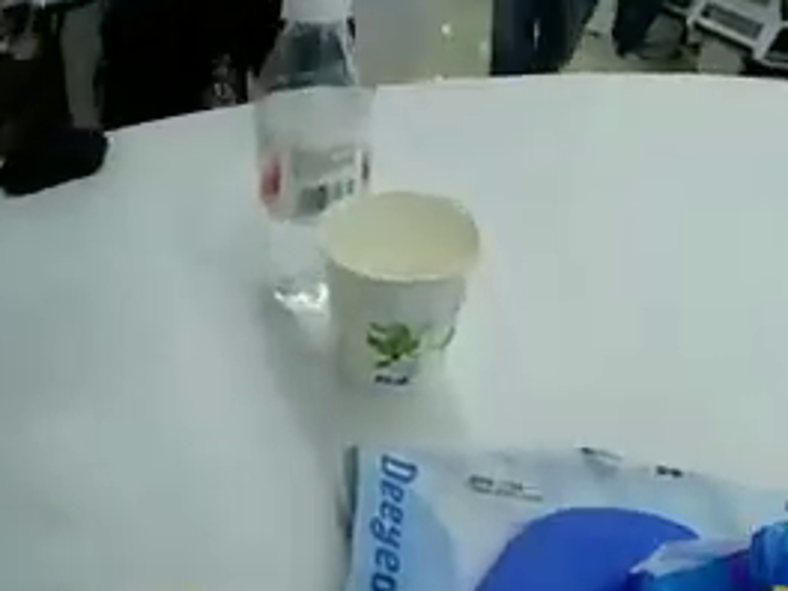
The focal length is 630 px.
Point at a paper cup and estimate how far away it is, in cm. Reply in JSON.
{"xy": [398, 249], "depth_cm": 26.1}
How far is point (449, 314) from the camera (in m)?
0.270
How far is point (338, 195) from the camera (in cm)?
29.5
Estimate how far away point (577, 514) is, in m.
0.247
